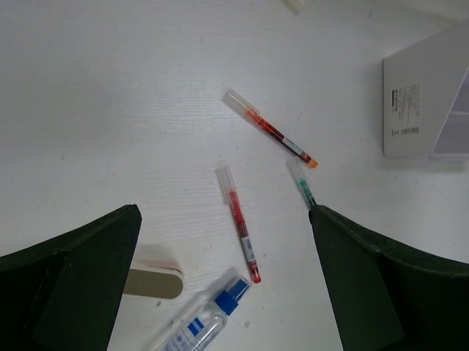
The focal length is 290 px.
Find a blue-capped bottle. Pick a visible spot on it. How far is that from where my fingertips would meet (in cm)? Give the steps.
Where the fingertips would meet: pixel (225, 210), depth ≈ 14.9 cm
Blue-capped bottle: pixel (201, 328), depth ≈ 28.7 cm
Forward = object depth - fingertip depth = 28.7 - 14.9 = 13.8 cm
Right of the fingertips ≈ -3.0 cm
Down from the fingertips ≈ 13.4 cm
Total distance = sqrt(forward^2 + right^2 + down^2) = sqrt(13.8^2 + (-3.0)^2 + 13.4^2) = 19.5 cm
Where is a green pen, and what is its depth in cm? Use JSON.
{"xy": [294, 166], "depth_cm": 35.1}
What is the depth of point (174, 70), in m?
0.30
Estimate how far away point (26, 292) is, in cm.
6.9
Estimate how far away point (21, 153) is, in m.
0.25
